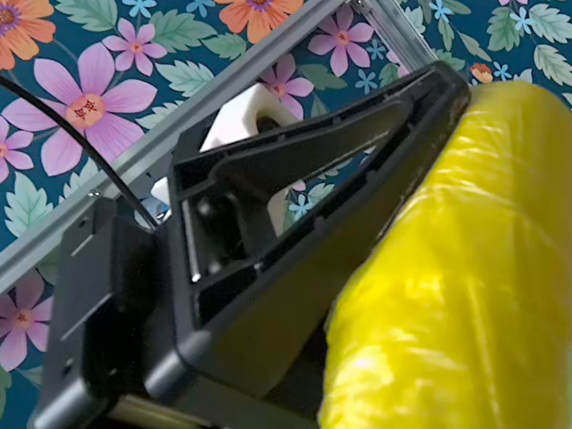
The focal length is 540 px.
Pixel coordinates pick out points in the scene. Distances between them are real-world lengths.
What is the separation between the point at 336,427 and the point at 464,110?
6.0 centimetres

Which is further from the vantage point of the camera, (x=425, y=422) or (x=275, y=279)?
(x=275, y=279)

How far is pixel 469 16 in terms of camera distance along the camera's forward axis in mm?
659

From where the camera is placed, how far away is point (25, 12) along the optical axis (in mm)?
700

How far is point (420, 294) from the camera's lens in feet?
0.260

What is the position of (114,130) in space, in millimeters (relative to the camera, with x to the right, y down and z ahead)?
(-192, -95, 715)

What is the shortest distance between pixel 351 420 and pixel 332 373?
10 millimetres

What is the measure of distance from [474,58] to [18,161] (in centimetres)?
56.5

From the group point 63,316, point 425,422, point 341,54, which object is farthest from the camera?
point 341,54

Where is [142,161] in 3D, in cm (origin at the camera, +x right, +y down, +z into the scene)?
(-15.4, -5.8, 68.5)

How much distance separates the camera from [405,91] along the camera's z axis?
0.378ft

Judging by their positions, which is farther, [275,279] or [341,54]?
[341,54]

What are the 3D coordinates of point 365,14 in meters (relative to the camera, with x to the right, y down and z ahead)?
(0.121, -0.271, 0.773)

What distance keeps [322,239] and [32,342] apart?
0.665 m

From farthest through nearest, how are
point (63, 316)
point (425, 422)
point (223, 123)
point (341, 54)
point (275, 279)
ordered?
point (341, 54) > point (223, 123) > point (63, 316) > point (275, 279) > point (425, 422)

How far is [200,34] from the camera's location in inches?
29.07

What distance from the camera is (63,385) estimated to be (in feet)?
0.327

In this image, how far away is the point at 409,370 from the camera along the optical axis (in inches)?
2.93

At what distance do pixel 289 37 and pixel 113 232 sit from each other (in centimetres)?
64.8

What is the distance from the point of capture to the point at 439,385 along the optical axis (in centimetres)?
7.3

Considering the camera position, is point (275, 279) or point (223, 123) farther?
point (223, 123)

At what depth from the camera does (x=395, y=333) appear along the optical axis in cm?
7.8

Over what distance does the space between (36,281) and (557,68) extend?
2.117ft
